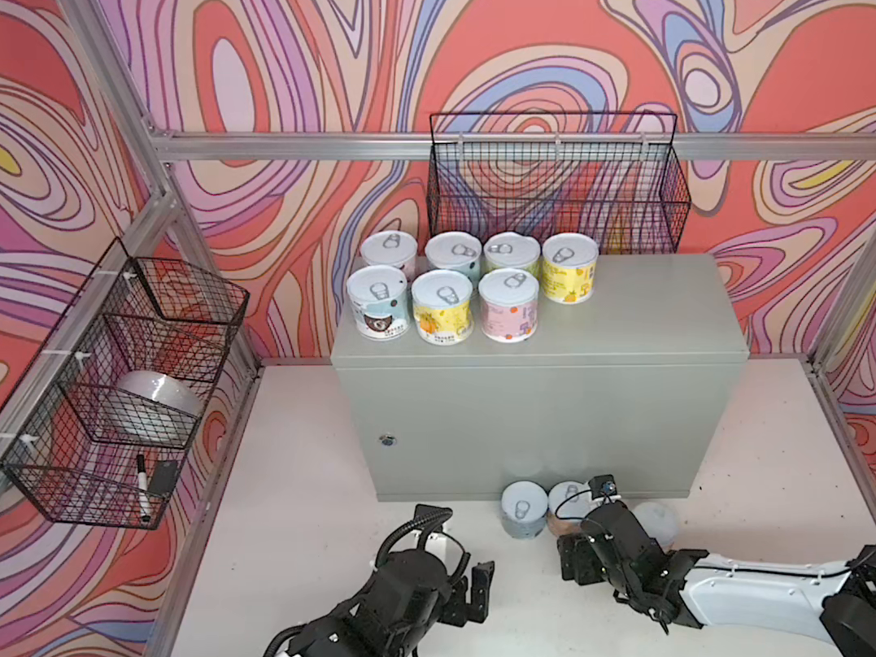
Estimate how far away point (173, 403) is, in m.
0.732
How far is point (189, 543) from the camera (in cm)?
101.8
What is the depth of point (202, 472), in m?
1.088
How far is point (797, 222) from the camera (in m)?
1.057
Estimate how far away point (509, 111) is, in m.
0.913
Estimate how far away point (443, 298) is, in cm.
73.4
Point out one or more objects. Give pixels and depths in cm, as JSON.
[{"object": "silver tape roll", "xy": [152, 396], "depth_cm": 74.7}]
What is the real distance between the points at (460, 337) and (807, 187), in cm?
67.9
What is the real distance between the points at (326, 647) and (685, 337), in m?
0.560
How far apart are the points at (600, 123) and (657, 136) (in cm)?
9.1
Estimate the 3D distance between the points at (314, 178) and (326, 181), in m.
0.020
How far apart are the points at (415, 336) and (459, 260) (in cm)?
11.7
